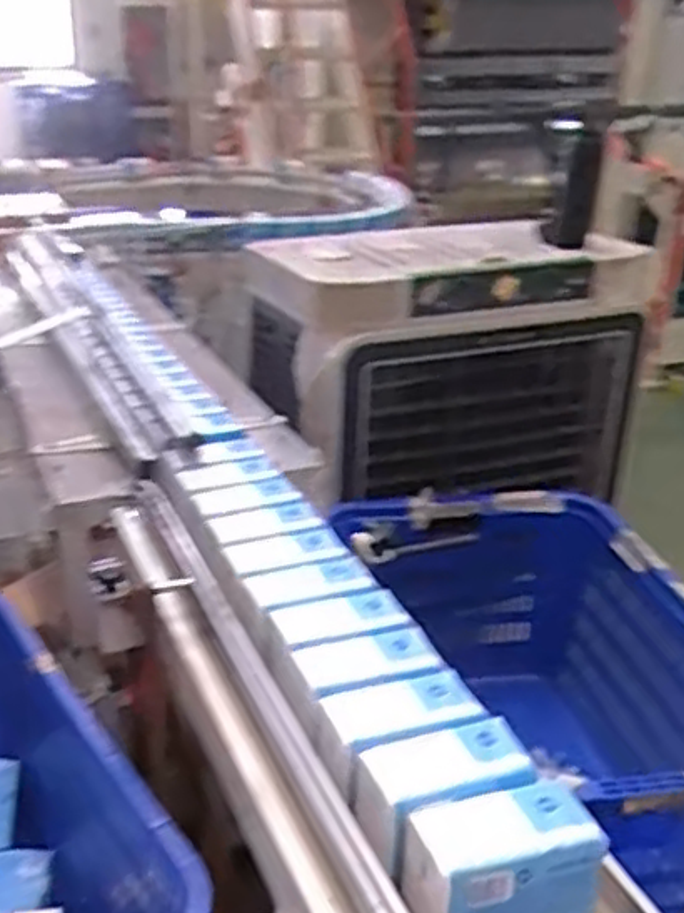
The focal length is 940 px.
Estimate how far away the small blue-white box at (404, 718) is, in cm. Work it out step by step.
Edge pixels: (321, 760), (456, 673)
Real span ≈ 13.1 cm
Span in pixels = √((456 − 321)² + (760 − 673)²) = 161 px
Depth = focal length × real span / span in pixels = 940 × 13.1 / 161 = 76.5 cm
